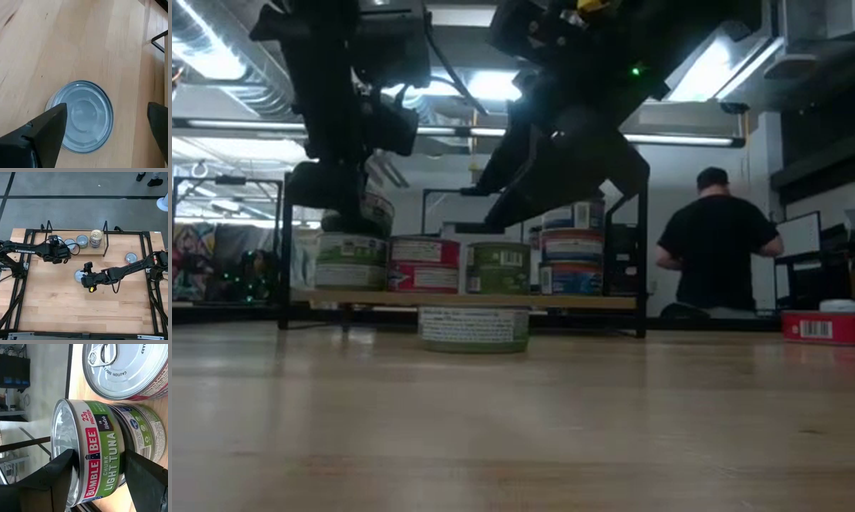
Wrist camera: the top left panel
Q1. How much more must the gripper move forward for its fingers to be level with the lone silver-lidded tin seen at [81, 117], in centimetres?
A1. 5.7 centimetres

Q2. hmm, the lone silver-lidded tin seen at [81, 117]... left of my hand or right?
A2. left

